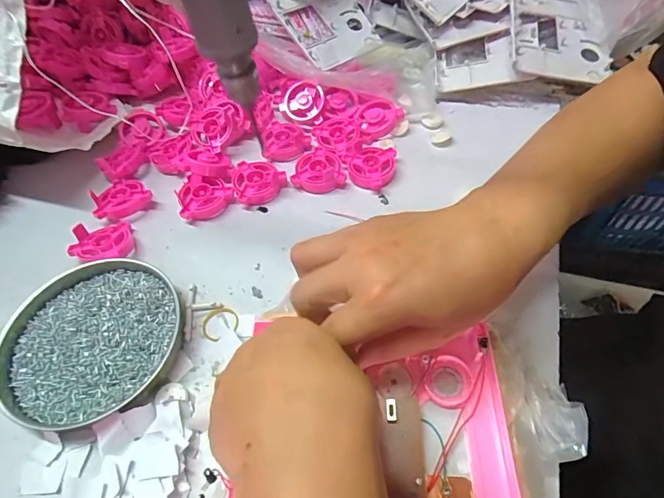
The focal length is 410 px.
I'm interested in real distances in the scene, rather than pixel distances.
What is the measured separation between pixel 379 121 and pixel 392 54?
12.5 cm

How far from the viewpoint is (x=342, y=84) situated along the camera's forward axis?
45.2 cm

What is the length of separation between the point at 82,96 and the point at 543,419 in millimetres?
558

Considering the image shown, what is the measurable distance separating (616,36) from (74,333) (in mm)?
617

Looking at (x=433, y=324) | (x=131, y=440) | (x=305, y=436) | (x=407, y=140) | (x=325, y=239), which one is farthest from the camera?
(x=407, y=140)

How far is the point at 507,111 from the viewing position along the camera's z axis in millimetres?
468

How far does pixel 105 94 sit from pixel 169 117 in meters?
0.08

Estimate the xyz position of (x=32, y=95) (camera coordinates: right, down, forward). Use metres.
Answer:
(-0.330, -0.169, 0.450)

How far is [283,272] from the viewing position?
366 millimetres

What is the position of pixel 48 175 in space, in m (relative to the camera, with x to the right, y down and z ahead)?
(-0.330, -0.086, 0.475)

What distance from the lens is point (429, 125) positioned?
1.509ft

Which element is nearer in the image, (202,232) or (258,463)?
(258,463)

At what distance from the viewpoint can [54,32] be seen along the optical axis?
492 mm

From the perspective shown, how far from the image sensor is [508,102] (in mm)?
472

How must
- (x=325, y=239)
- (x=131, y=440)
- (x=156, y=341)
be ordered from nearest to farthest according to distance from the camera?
1. (x=325, y=239)
2. (x=131, y=440)
3. (x=156, y=341)

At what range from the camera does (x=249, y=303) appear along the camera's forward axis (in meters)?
0.35

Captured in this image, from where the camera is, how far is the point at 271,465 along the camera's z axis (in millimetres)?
142

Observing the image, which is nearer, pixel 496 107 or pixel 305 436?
pixel 305 436

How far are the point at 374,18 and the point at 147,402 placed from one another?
51.3 centimetres

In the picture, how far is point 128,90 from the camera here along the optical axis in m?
0.50

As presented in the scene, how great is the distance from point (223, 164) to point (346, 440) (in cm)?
33.7

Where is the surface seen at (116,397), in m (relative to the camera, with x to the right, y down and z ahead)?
(-0.159, 0.110, 0.302)

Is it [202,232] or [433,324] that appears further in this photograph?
[202,232]
